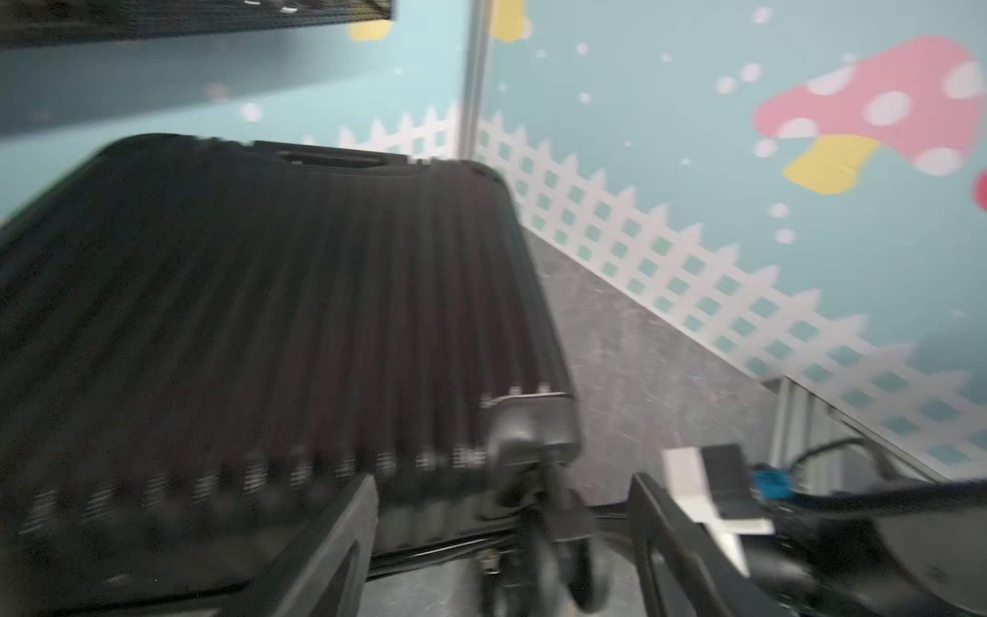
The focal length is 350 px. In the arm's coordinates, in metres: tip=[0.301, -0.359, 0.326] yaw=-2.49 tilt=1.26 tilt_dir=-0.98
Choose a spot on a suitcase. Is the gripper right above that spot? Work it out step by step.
Suitcase: pixel (275, 322)
Going straight down, the gripper lands at: (457, 569)
Gap right in the image ≈ -0.134 m
Gap up in the image ≈ 0.123 m
Image right, in the arm's axes = (cos(yaw), sin(yaw)) = (cos(-2.49), sin(-2.49)) = (-0.795, -0.606)
Image up, in the arm's axes = (-sin(yaw), cos(yaw)) = (0.606, -0.795)
Move = gap right * image right + gap up * image up = -0.134 * (-0.795, -0.606) + 0.123 * (0.606, -0.795) = (0.181, -0.017) m
Target = tip + move = (0.301, -0.359) + (0.181, -0.017) = (0.482, -0.376) m
Length of the move = sqrt(0.181^2 + (-0.017)^2) = 0.182 m
Lined up (within 0.02 m)? 0.182 >= 0.02, so no
